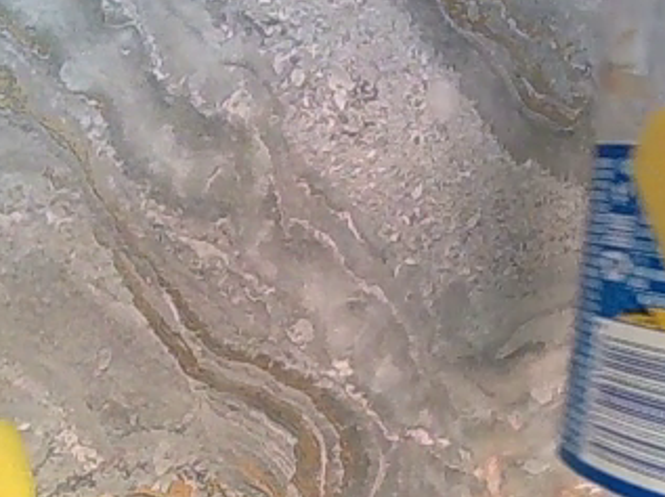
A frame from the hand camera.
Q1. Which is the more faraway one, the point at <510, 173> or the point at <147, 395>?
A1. the point at <510, 173>

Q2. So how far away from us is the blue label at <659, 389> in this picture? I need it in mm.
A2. 171 mm

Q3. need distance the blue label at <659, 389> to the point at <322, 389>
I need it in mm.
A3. 75 mm

